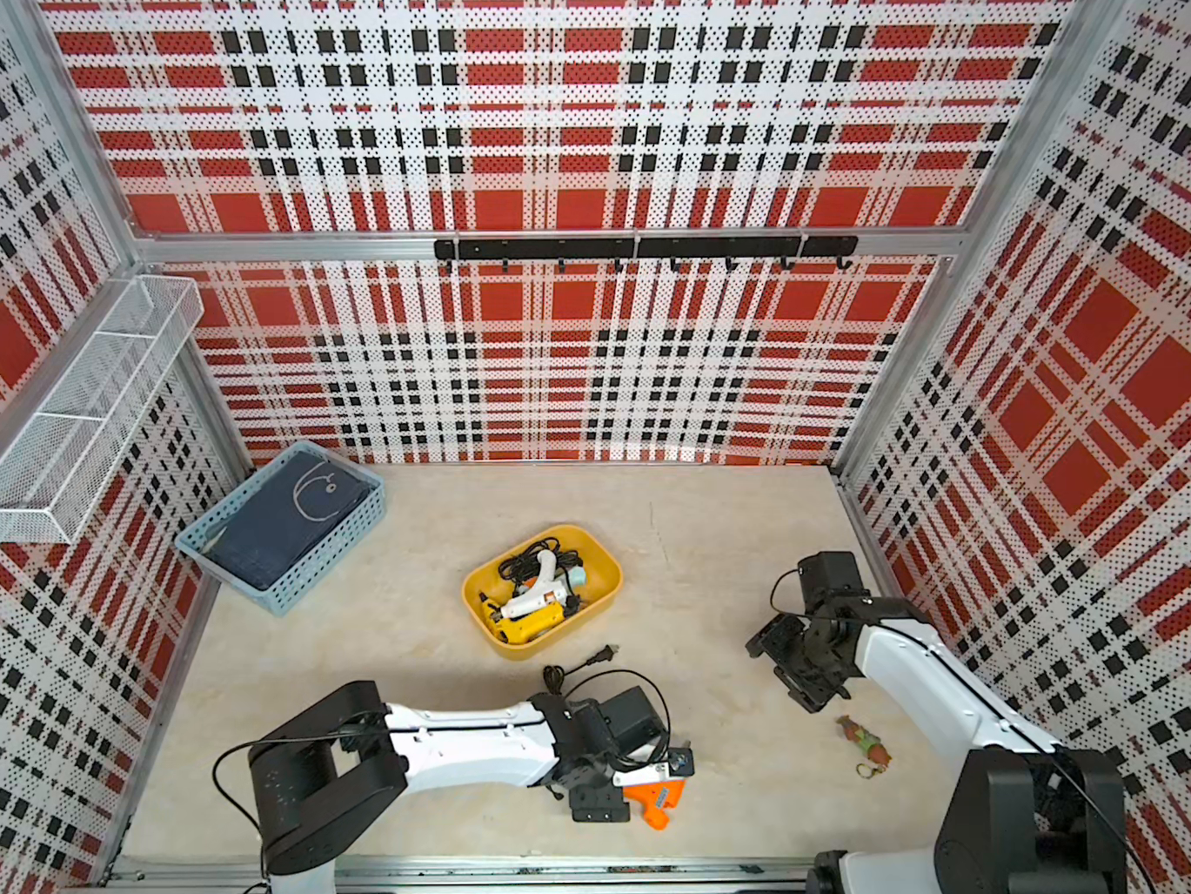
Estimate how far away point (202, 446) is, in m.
1.15
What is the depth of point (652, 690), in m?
0.71
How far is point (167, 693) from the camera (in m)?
1.00
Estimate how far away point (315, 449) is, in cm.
116.9
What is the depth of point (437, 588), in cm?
106.8
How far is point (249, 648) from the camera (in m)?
0.99
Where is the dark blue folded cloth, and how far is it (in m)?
(309, 493), 1.093 m
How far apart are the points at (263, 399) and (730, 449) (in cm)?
89.9
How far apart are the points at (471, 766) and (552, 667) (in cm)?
43.7
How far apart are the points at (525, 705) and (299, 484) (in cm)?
68.3
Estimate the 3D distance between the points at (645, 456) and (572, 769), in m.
0.80
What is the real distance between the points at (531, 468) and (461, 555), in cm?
26.3
